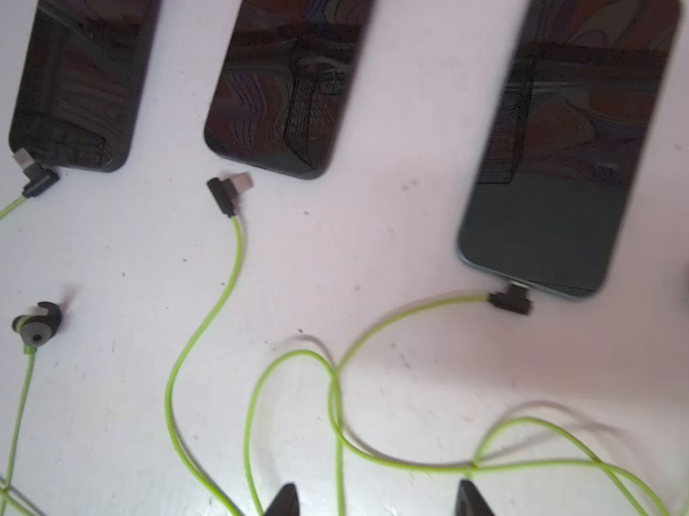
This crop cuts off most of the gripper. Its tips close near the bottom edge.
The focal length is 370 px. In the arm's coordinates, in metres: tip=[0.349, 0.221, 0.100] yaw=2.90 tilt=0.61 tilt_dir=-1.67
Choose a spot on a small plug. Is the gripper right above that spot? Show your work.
Small plug: at (227, 190)
Going straight down, the gripper lands at: (398, 428)
Gap right in the picture ≈ -0.091 m
Gap up in the picture ≈ 0.114 m
Picture right, in the arm's axes = (cos(yaw), sin(yaw)) = (cos(2.90), sin(2.90)) = (-0.971, 0.239)
Picture up, in the arm's axes = (-sin(yaw), cos(yaw)) = (-0.239, -0.971)
Move = gap right · picture right + gap up · picture up = -0.091 · (-0.971, 0.239) + 0.114 · (-0.239, -0.971) = (0.061, -0.132) m
New position = tip + move = (0.349, 0.221) + (0.061, -0.132) = (0.410, 0.089) m
Length of the move = √(0.061² + (-0.132)²) = 0.145 m
Lined up (within 0.02 m)? 0.145 ≥ 0.02, so no
